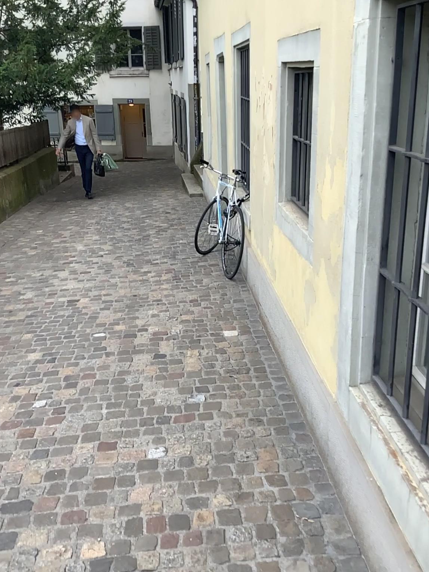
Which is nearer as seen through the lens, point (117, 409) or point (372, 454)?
point (372, 454)

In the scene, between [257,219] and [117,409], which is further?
[257,219]

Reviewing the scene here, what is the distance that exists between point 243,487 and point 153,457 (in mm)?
477

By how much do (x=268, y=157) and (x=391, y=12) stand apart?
207cm

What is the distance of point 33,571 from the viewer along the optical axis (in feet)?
6.79

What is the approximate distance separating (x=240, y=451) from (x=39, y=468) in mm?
920

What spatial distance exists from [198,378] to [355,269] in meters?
1.59

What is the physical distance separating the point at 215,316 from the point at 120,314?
0.75m

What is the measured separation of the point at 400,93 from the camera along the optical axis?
191 centimetres

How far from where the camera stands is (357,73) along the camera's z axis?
1941 mm

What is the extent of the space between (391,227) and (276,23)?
185 centimetres

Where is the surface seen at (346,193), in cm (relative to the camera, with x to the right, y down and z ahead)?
(47, -33, 211)

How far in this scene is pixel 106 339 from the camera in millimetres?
4157

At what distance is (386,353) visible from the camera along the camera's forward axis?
2202 mm

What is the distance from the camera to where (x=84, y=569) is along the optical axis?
2074 millimetres

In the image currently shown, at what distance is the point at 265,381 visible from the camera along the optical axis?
3438 millimetres

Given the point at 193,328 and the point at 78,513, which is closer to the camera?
the point at 78,513

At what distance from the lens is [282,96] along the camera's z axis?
3.39 metres

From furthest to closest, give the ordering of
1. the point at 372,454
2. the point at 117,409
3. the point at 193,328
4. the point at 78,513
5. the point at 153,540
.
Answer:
the point at 193,328 → the point at 117,409 → the point at 78,513 → the point at 153,540 → the point at 372,454

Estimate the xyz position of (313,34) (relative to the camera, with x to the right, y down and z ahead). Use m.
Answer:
(0.43, -1.10, 2.62)

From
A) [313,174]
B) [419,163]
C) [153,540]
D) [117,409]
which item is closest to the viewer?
[419,163]

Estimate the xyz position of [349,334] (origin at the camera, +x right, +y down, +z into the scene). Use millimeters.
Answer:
(499, 177, 2198)

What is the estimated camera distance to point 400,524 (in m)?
1.73
